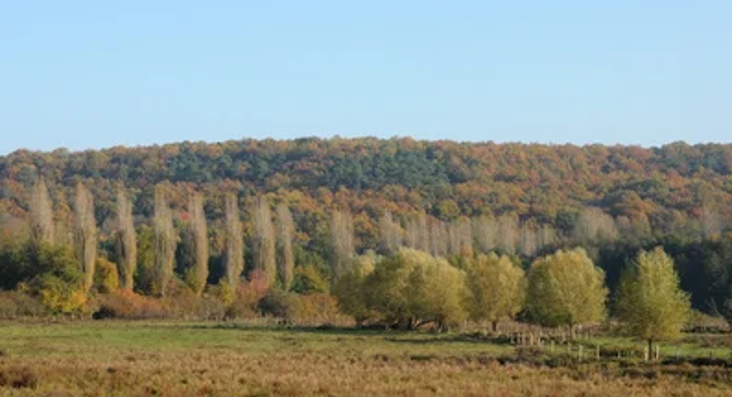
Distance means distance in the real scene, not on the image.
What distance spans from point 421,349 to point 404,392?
2737cm

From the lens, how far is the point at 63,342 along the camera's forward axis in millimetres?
56310

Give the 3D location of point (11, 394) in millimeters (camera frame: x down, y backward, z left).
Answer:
(5058, -27656, 9156)

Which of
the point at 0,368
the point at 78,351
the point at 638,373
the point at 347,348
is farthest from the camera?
the point at 347,348

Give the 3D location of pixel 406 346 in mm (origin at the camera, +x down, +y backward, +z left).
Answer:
(8427, -60924, -2317)

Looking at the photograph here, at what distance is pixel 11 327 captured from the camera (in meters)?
72.8

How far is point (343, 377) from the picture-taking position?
35.0 m

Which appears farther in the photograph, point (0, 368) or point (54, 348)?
point (54, 348)

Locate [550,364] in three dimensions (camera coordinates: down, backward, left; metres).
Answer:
(7.09, -45.47, -7.87)

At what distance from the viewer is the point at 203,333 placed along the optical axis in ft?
231

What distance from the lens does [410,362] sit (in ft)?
147

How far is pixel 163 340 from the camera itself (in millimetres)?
61410

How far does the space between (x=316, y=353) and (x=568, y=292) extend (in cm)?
2232

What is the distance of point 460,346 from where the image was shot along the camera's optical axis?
61.8 metres

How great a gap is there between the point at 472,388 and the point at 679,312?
88.7 feet

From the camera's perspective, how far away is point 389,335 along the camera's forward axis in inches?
3052

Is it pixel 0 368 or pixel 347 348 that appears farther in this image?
pixel 347 348

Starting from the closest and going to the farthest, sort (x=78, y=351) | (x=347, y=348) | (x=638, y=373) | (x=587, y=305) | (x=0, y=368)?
1. (x=0, y=368)
2. (x=638, y=373)
3. (x=78, y=351)
4. (x=347, y=348)
5. (x=587, y=305)

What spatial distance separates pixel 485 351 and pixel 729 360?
1294cm

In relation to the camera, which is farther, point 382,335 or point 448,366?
point 382,335

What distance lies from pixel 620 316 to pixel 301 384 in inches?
1175

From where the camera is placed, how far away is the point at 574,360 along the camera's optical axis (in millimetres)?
47266

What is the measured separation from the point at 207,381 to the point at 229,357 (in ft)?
44.0
